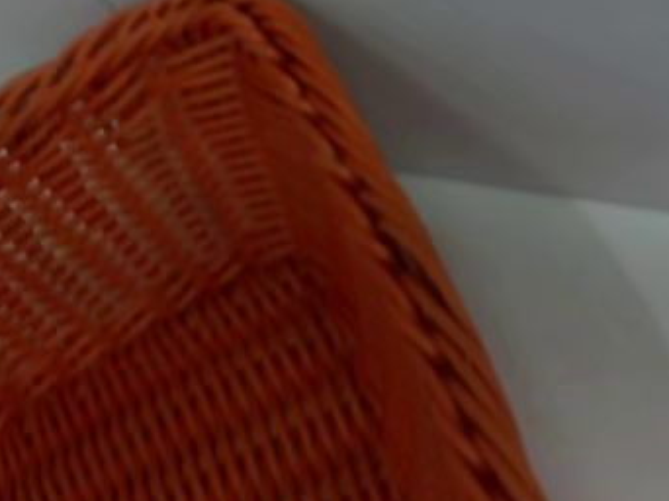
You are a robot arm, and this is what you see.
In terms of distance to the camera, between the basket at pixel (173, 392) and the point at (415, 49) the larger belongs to the basket at pixel (173, 392).
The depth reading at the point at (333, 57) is 31.9 cm.
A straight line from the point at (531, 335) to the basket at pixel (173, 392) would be 11.9 cm long.
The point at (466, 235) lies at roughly 36.7 cm from the camera.
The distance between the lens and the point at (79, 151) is 34.9 cm.
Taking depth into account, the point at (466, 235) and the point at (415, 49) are 8.6 cm apart.
